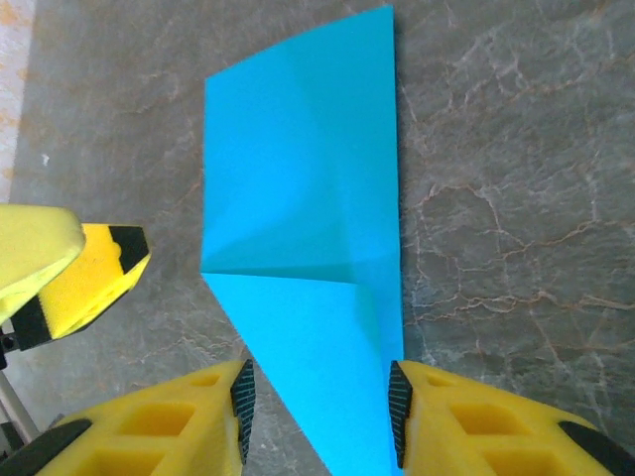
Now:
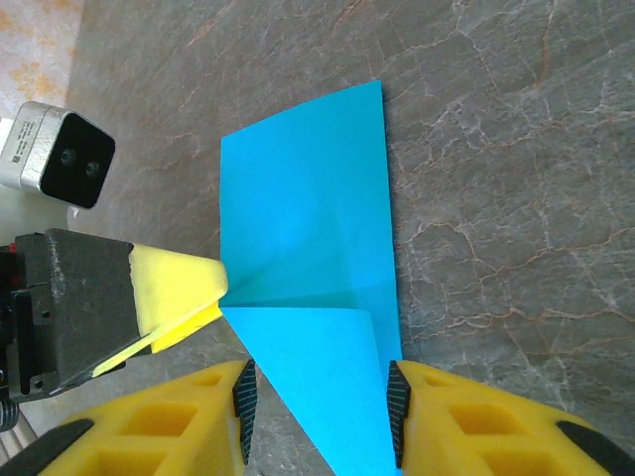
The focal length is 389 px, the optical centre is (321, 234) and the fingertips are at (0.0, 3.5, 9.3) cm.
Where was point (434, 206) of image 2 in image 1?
[451, 165]
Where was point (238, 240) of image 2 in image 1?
[224, 198]
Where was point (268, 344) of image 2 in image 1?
[255, 316]
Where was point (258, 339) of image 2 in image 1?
[244, 310]
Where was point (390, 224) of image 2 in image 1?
[396, 185]
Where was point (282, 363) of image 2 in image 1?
[269, 337]
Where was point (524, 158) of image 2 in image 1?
[572, 107]
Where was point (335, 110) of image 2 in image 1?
[336, 44]
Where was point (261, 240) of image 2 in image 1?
[248, 200]
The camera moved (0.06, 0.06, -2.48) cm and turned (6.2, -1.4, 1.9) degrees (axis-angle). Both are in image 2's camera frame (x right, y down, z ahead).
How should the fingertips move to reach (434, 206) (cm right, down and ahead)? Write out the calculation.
In image 1: (451, 165)
Lens distortion: small
With the camera's turn undone = (451, 165) rotated by (-6.2, 1.4, -1.9) degrees = (458, 203)
Disparity in x = 458 - 434 = 24 px
Pixels from centre = 458 - 321 = 137 px
Depth = (focal length * move right - pixels from centre * move ahead) / disparity = (389 * 0.06 - 137 * (-2.48)) / 24 = (23.34 - (-339.76)) / 24 = 363.1 / 24 = 15.1 cm
Right of the camera = (x - centre x) * depth / focal length = (434 - 321) * 15.1 / 389 = 4.4 cm
Down from the camera = (y - centre y) * depth / focal length = (206 - 234) * 15.1 / 389 = -1.1 cm
From the fingertips = (right, down, depth) - fingertips = (4.4, -1.1, 15.1) - (0.0, 3.5, 9.3) = (4.4, -4.6, 5.8) cm
Between the fingers? no
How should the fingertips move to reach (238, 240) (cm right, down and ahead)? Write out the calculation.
In image 1: (224, 198)
Lens distortion: small
With the camera's turn undone = (224, 198) rotated by (-6.2, 1.4, -1.9) degrees = (234, 243)
Disparity in x = 234 - 238 = -4 px, too small to triangulate
Estimated depth: about 20.8 cm
Right of the camera = (x - centre x) * depth / focal length = (238 - 321) * 20.8 / 389 = -4.4 cm
Down from the camera = (y - centre y) * depth / focal length = (240 - 234) * 20.8 / 389 = 0.3 cm
From the fingertips = (right, down, depth) - fingertips = (-4.4, 0.3, 20.8) - (0.0, 3.5, 9.3) = (-4.4, -3.2, 11.5) cm
Between the fingers? no
